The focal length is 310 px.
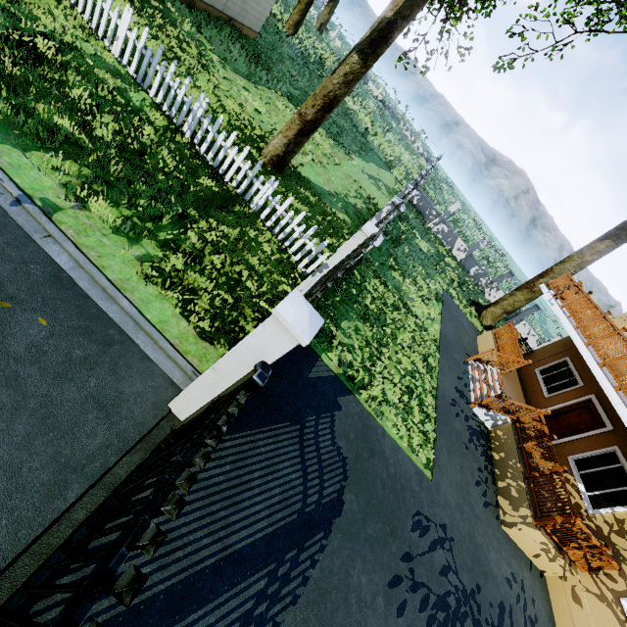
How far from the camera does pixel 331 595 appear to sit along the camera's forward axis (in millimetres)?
4324

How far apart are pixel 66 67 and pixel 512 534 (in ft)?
47.6

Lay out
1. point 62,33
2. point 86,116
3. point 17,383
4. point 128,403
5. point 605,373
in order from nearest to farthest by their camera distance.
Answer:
point 17,383
point 128,403
point 86,116
point 62,33
point 605,373

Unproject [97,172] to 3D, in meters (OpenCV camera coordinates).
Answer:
(-3.67, -2.39, 5.33)

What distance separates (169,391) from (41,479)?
59.5 inches

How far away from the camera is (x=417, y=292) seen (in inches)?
538

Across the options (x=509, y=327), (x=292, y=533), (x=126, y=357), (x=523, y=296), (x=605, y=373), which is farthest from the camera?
(x=523, y=296)

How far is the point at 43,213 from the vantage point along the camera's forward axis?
4375 mm

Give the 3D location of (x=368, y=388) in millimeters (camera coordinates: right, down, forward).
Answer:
(1306, 1769, 7398)

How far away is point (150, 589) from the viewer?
3129 mm

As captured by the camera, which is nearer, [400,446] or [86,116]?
[86,116]

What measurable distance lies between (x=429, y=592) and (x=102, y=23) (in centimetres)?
1303

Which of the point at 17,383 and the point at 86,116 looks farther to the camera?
the point at 86,116

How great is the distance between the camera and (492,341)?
1522cm

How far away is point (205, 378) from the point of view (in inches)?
141

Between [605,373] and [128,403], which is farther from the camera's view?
[605,373]

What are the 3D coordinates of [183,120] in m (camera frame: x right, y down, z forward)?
(-3.10, -4.59, 7.48)

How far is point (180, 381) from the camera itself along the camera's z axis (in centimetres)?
442

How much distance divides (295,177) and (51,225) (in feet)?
24.5

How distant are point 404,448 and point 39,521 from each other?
645 centimetres

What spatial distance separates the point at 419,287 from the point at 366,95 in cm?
3276

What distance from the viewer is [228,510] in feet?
13.1

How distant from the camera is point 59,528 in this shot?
9.59ft
